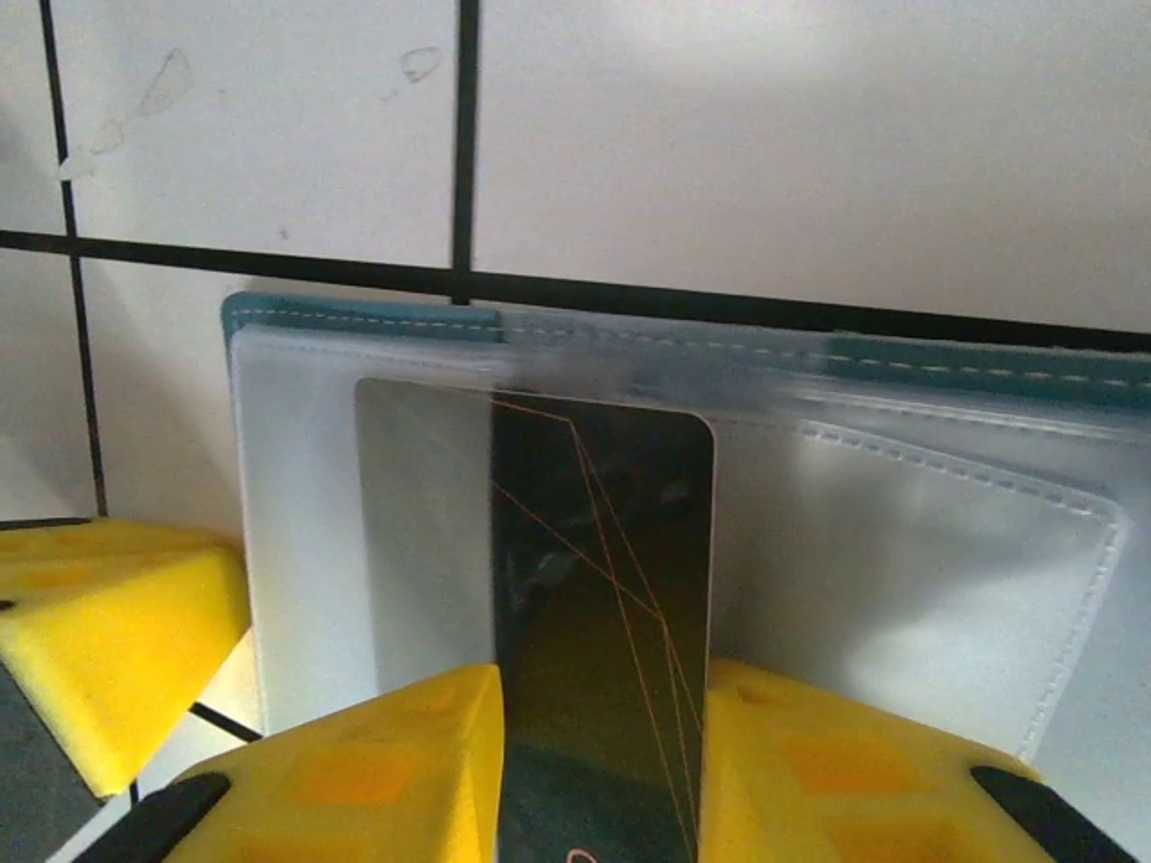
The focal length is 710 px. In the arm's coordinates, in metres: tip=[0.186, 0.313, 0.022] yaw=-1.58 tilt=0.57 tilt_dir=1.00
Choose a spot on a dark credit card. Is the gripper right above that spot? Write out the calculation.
Dark credit card: at (603, 576)
Spot straight below the gripper: (590, 701)
Gap right in the image ≈ 0.005 m
Gap up in the image ≈ 0.020 m
Image right, in the arm's axes = (cos(yaw), sin(yaw)) = (cos(-1.58), sin(-1.58)) = (-0.009, -1.000)
Image up, in the arm's axes = (-sin(yaw), cos(yaw)) = (1.000, -0.009)
Move = gap right × image right + gap up × image up = 0.005 × (-0.009, -1.000) + 0.020 × (1.000, -0.009) = (0.020, -0.005) m
Goal = tip + move = (0.186, 0.313) + (0.020, -0.005) = (0.206, 0.308) m
Distance to move = √(0.020² + (-0.005)²) = 0.021 m
Lined up (within 0.02 m)? 0.021 ≥ 0.02, so no
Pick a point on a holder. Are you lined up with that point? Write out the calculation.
Holder: at (362, 320)
Spot straight below the gripper: (590, 701)
Gap right in the image ≈ -0.044 m
Gap up in the image ≈ 0.051 m
Image right, in the arm's axes = (cos(yaw), sin(yaw)) = (cos(-1.58), sin(-1.58)) = (-0.009, -1.000)
Image up, in the arm's axes = (-sin(yaw), cos(yaw)) = (1.000, -0.009)
Move = gap right × image right + gap up × image up = -0.044 × (-0.009, -1.000) + 0.051 × (1.000, -0.009) = (0.051, 0.044) m
Goal = tip + move = (0.186, 0.313) + (0.051, 0.044) = (0.237, 0.357) m
Distance to move = √(0.051² + 0.044²) = 0.067 m
Lined up (within 0.02 m)? 0.067 ≥ 0.02, so no
